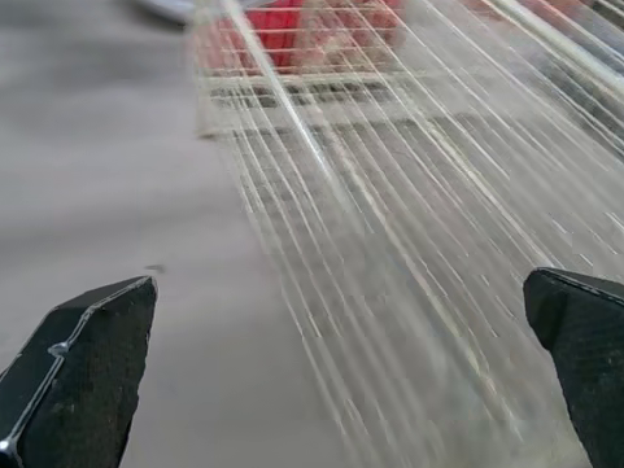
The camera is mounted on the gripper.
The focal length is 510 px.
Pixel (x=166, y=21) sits 38 centimeters from the camera.
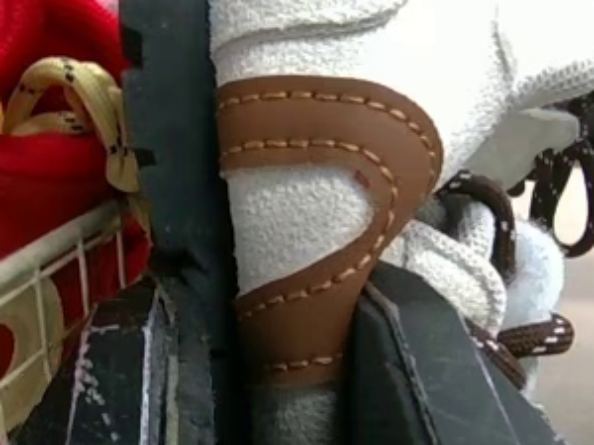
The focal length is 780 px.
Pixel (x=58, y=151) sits 11 centimeters from the camera.
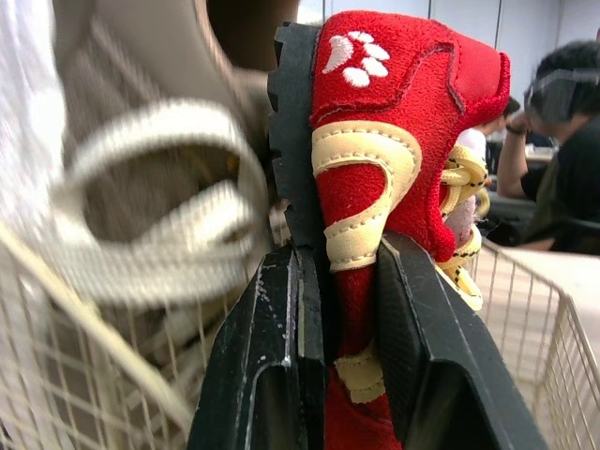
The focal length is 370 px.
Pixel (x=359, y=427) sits 9 centimeters from the camera.
